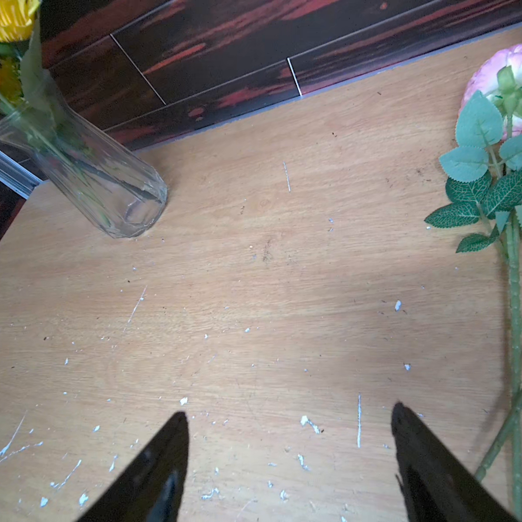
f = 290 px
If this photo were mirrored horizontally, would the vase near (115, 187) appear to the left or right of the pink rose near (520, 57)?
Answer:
right
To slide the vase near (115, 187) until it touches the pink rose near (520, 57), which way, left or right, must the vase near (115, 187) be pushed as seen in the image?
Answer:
right
